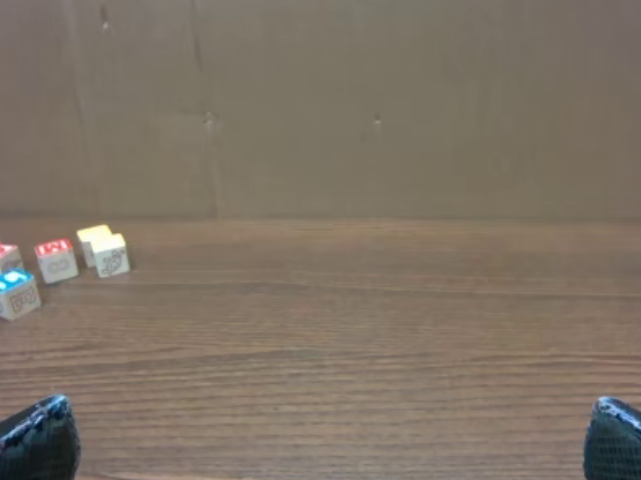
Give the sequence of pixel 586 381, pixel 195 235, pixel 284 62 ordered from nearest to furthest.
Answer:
pixel 586 381 < pixel 284 62 < pixel 195 235

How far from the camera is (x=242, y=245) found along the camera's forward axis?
1.889ft

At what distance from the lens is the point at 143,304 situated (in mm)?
476

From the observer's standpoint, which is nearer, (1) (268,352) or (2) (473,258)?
(1) (268,352)

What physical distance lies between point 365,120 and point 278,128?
0.10m

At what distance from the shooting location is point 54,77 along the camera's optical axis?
0.59 meters

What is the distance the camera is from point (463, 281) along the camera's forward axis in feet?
1.62

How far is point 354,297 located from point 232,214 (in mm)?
234

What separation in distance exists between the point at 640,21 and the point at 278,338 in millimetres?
465

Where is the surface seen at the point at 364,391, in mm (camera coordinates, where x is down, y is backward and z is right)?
(105, -365, 31)

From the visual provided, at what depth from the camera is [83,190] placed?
0.65 metres

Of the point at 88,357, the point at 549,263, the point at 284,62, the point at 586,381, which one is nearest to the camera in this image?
the point at 586,381

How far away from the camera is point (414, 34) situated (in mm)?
534

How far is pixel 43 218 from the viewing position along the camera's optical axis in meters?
0.66

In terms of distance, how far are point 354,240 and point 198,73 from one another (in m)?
0.25

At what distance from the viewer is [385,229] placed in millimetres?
600

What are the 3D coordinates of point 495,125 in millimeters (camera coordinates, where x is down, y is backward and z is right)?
(-125, -567, 191)

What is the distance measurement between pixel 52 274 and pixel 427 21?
44.6cm

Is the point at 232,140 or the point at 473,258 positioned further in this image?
the point at 232,140

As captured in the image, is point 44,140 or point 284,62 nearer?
point 284,62

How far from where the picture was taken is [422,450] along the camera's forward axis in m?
0.32

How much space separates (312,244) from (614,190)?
0.35 metres

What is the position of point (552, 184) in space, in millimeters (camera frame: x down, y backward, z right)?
(-64, -592, 264)
